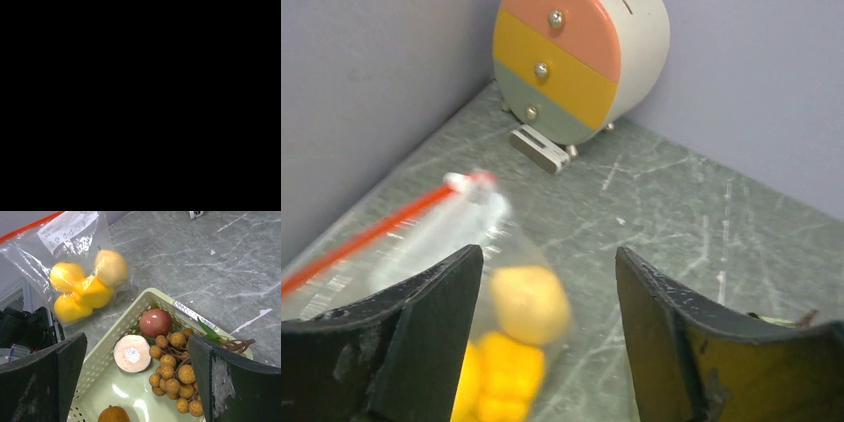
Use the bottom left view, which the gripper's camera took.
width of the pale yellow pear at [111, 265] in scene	71mm
